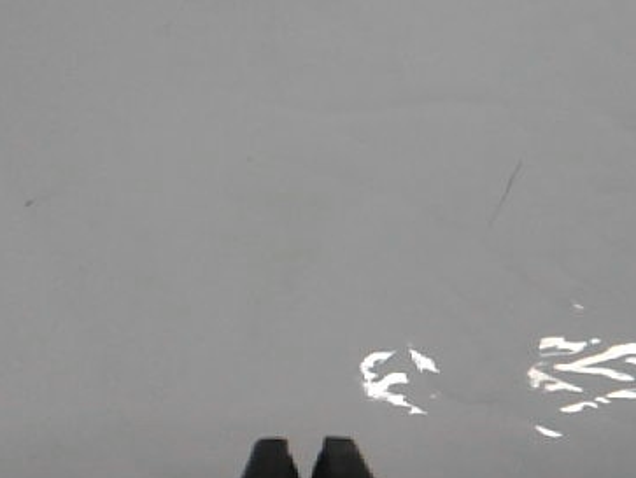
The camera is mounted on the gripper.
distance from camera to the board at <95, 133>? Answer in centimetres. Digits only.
20.7
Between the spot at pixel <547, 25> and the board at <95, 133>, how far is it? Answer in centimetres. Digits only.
11.4
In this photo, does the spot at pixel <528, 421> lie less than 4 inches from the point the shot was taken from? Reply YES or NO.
NO
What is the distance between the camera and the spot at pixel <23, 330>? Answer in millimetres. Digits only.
195
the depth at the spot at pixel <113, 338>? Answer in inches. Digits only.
7.7
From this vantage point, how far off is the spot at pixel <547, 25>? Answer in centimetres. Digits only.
21.7
